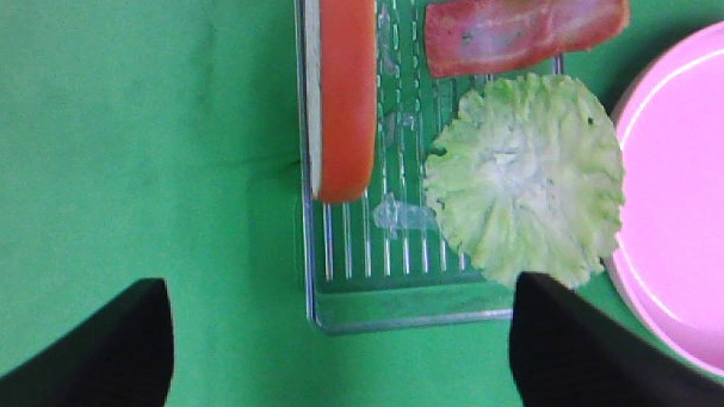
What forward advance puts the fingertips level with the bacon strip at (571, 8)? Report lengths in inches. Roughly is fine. 8 in.
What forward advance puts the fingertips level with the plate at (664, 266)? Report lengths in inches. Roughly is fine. 8 in.
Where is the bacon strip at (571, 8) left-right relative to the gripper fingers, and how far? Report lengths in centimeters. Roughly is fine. 12 cm right.
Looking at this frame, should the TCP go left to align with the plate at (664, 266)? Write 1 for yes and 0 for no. 0
